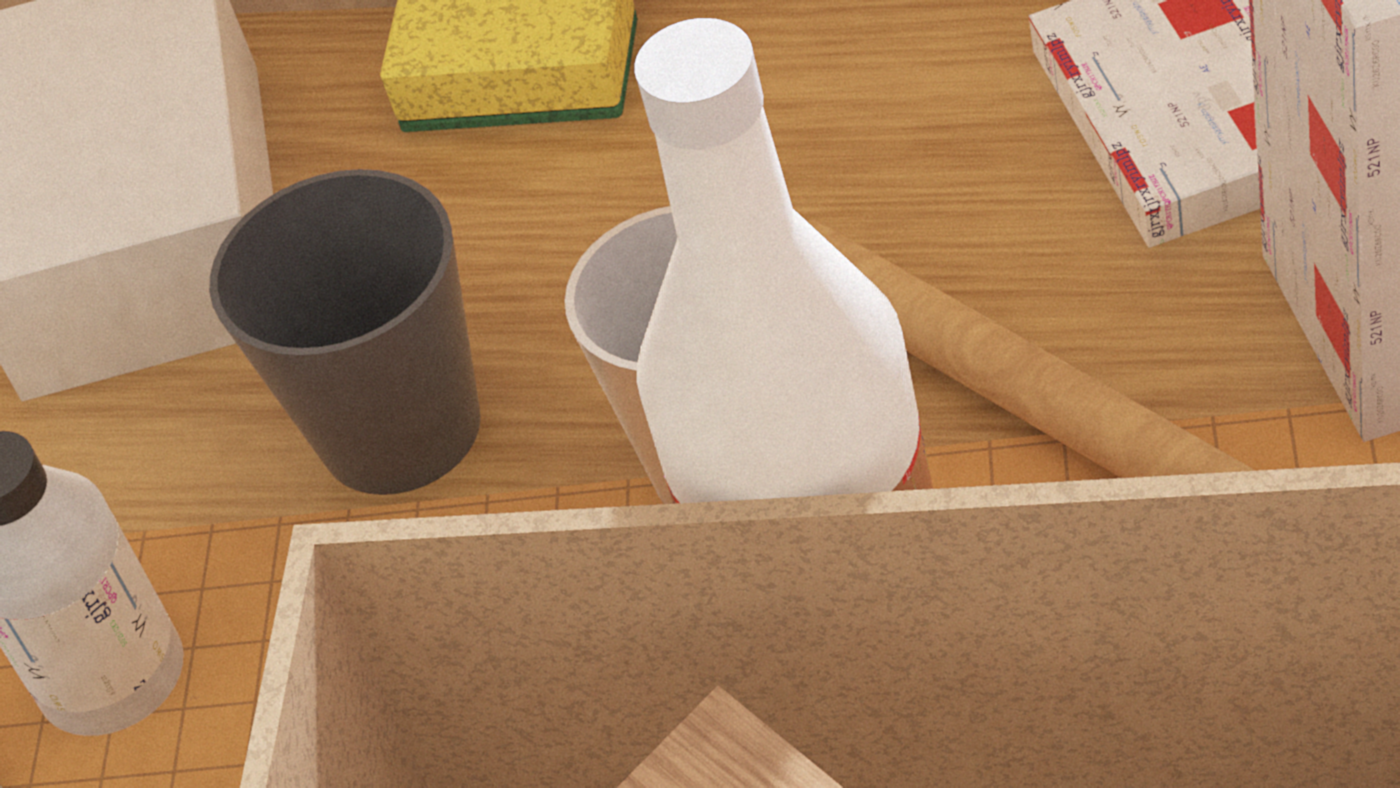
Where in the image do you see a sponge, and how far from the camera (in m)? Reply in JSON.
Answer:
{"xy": [507, 62], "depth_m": 1.149}

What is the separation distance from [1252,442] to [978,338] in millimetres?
102

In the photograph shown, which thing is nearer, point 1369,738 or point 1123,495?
point 1123,495

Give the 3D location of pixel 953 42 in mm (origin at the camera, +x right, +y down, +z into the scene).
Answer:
(101, -141, 1158)

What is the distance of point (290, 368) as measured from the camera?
0.990m

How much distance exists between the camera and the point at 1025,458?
1.014m

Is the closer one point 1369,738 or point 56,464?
point 1369,738

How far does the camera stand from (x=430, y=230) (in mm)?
1031

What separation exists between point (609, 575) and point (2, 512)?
0.752 ft

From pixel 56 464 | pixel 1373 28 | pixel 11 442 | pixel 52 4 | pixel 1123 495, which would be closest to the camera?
pixel 1123 495

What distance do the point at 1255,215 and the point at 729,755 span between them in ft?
1.252

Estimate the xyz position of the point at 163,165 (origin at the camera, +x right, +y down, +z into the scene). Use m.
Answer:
(-0.204, -0.087, 1.099)

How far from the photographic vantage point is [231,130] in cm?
110.8

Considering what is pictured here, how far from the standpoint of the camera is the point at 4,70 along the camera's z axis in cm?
115.4

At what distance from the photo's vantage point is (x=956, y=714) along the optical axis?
86.6 centimetres

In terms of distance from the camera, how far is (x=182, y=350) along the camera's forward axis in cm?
111.9

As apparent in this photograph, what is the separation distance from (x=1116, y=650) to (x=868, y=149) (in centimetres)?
34.3

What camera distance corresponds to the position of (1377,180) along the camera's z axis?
897mm
